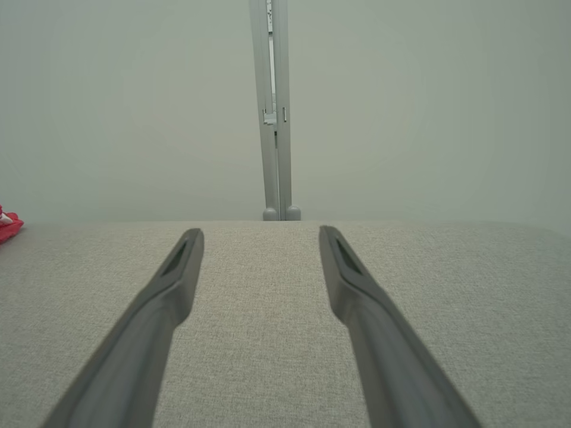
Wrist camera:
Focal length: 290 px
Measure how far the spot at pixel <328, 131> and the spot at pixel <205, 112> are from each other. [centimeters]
27.7
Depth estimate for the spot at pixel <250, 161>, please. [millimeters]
699
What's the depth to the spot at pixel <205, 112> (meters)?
0.639
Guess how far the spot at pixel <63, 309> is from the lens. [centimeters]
28.5
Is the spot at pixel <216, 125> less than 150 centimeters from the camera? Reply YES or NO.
YES
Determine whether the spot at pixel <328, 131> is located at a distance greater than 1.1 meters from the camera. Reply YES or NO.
NO
